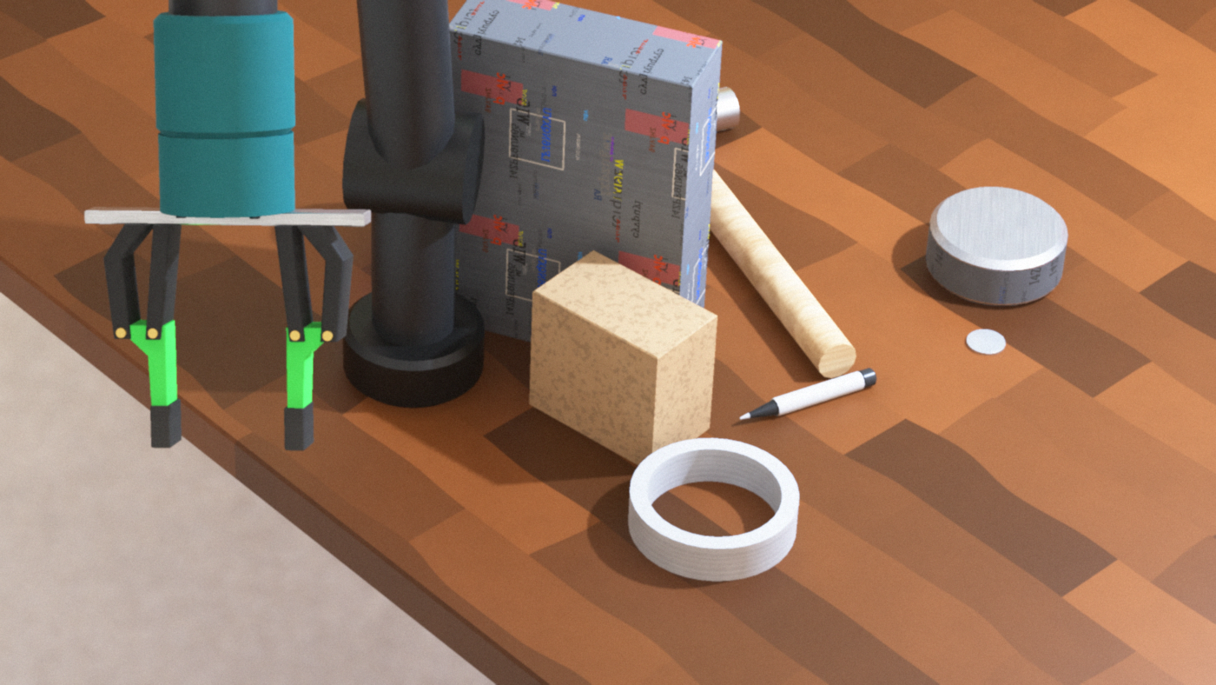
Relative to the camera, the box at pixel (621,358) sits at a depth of 2.00 meters.
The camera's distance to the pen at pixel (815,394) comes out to 2.07 meters.
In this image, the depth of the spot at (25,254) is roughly 2.17 meters.
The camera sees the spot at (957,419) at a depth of 2.08 meters.
